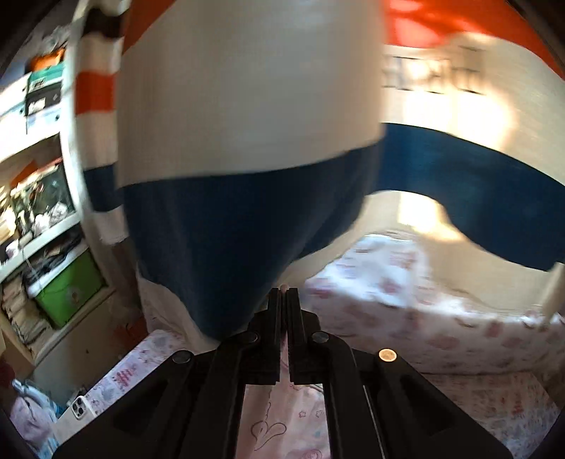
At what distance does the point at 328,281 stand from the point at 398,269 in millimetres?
86

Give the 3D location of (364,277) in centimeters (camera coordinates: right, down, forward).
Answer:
(9.7, 4.7, 24.4)

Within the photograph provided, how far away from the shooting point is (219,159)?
0.071m

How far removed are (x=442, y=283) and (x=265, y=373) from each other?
25.1cm

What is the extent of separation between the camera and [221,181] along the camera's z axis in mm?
74

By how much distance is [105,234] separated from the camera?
24.1 cm

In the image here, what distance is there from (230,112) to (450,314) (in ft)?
0.901

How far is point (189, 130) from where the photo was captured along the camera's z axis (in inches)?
2.60

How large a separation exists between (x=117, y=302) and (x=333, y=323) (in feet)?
3.713

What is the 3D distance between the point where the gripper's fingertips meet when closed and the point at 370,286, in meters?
0.146

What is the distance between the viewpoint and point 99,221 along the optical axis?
22.8 centimetres

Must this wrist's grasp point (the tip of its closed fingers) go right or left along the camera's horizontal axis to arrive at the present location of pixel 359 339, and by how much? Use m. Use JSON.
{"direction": "right", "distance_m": 0.098}

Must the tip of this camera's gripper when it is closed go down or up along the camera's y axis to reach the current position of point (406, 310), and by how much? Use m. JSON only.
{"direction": "down", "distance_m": 0.043}

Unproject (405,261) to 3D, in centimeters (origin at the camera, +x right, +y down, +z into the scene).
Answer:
(14.8, 2.9, 23.2)

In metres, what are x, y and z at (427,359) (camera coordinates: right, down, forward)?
(0.195, 0.166, 0.212)

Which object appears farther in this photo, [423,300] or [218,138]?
[423,300]

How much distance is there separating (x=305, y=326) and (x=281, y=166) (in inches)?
2.63

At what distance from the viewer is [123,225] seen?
0.836 ft

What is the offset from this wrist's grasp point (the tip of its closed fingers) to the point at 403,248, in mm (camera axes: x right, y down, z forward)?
(148, -23, 111)

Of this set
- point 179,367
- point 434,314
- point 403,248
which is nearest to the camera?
point 179,367

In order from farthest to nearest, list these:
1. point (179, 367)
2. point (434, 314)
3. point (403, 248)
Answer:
point (403, 248) > point (434, 314) > point (179, 367)

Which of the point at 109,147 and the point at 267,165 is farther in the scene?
the point at 109,147

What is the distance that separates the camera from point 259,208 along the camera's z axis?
81 millimetres

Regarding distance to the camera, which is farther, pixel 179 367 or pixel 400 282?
pixel 400 282

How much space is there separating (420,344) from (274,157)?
0.268 m

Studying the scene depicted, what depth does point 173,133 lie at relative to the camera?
67 millimetres

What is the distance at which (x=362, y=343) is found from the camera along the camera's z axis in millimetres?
250
